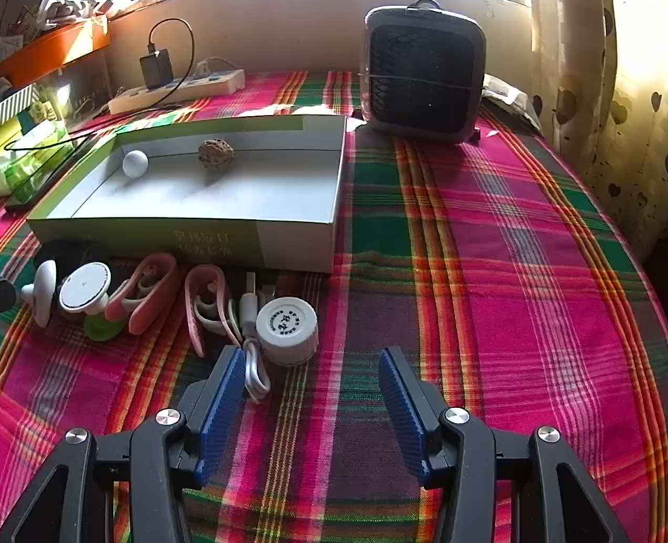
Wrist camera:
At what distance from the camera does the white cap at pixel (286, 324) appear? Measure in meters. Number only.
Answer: 0.136
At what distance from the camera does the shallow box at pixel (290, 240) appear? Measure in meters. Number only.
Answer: 0.160
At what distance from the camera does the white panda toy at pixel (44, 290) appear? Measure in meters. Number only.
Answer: 0.135
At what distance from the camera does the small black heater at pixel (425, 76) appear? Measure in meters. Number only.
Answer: 0.242
